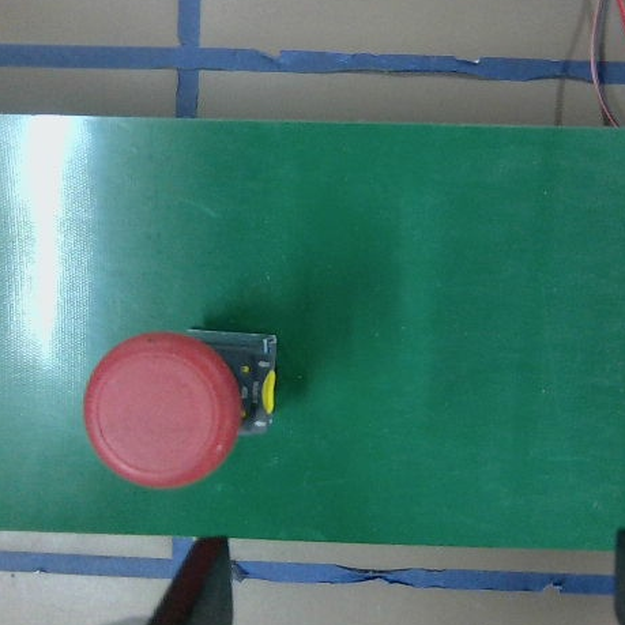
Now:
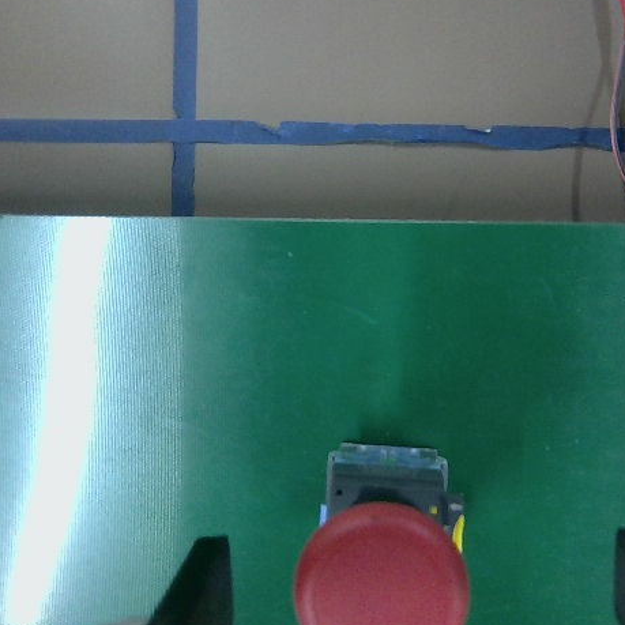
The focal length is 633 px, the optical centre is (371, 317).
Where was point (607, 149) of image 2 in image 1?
[588, 80]
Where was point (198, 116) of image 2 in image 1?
[201, 44]
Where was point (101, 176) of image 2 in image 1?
[107, 100]
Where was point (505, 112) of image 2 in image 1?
[493, 44]
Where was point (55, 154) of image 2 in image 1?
[63, 79]
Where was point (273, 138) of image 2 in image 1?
[273, 65]
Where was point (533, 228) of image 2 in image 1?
[519, 128]
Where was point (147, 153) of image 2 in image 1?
[153, 78]
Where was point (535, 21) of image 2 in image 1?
out of view
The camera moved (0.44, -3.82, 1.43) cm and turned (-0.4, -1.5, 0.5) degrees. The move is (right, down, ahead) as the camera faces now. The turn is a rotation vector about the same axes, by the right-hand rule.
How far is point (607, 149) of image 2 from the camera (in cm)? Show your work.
Match in image 1: (588, 80)
Lens distortion: small
Without the rotation = (588, 80) rotated by (0.4, 1.5, -0.5) degrees = (605, 71)
Disparity in y = 71 - 149 = -78 px
Pixels from centre = 71 - 317 = -246 px
Depth = (focal length * move down - pixels from centre * move ahead) / disparity = (633 * (-3.82) - (-246) * 1.43) / (-78) = (-2418.06 - (-351.78)) / (-78) = -2066.28 / (-78) = 26.5 cm
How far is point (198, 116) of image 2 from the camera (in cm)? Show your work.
Match in image 1: (201, 44)
Lens distortion: small
Without the rotation = (201, 44) rotated by (0.4, 1.5, -0.5) degrees = (216, 42)
Disparity in y = 42 - 116 = -74 px
Pixels from centre = 42 - 317 = -275 px
Depth = (focal length * move down - pixels from centre * move ahead) / disparity = (633 * (-3.82) - (-275) * 1.43) / (-74) = (-2418.06 - (-393.25)) / (-74) = -2024.81 / (-74) = 27.4 cm
